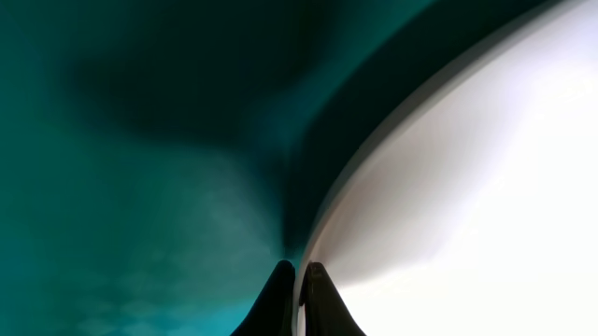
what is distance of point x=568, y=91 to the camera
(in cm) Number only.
7.9
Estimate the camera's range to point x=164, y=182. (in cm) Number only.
8.0
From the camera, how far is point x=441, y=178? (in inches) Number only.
3.6
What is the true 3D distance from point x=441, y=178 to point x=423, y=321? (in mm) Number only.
73
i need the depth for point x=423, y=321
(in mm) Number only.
129
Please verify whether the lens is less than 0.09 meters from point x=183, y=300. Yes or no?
no
